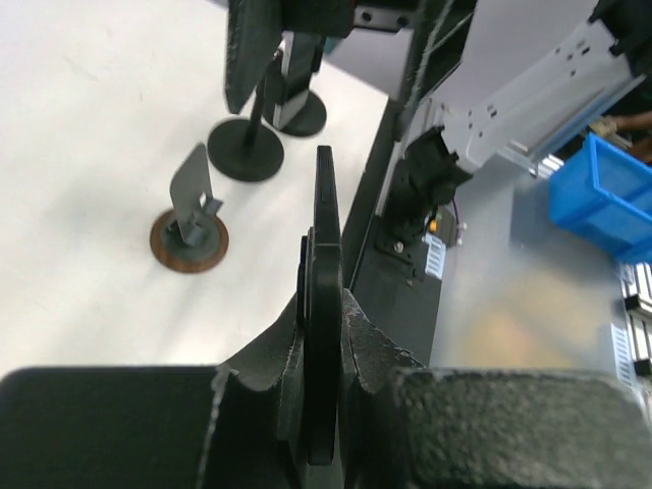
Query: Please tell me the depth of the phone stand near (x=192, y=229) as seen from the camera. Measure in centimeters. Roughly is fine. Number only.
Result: 45
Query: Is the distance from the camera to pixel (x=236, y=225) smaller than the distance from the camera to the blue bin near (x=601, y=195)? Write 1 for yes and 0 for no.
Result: 1
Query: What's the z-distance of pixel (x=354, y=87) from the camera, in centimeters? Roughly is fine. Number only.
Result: 76
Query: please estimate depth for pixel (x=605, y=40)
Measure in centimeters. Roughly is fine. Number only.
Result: 39
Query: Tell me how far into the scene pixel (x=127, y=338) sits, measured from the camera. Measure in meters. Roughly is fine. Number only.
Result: 0.42
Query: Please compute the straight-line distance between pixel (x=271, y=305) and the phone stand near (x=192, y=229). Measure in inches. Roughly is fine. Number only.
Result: 5
